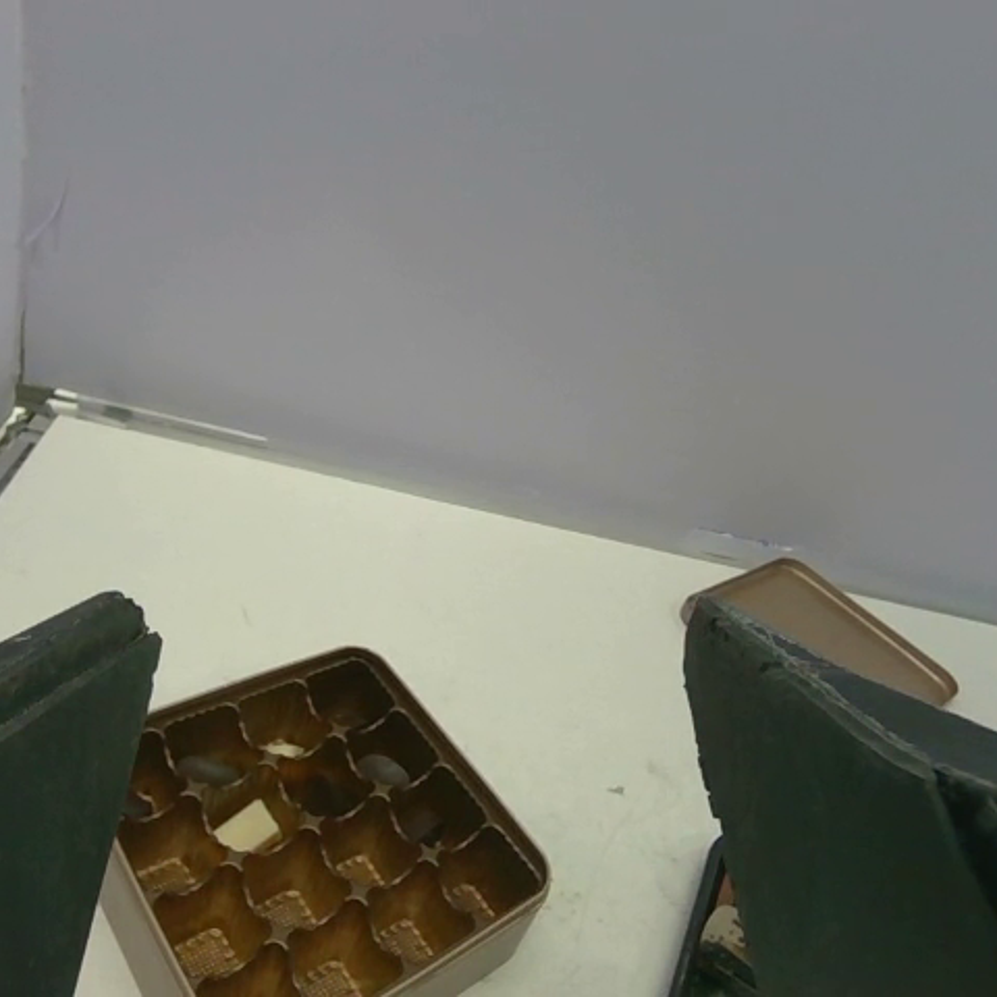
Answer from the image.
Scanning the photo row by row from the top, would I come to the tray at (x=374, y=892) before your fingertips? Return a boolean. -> False.
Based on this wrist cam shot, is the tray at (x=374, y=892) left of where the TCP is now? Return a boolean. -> True
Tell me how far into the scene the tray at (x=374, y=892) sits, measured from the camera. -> 16.8 inches.
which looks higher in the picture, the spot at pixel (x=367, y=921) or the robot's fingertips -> The robot's fingertips.
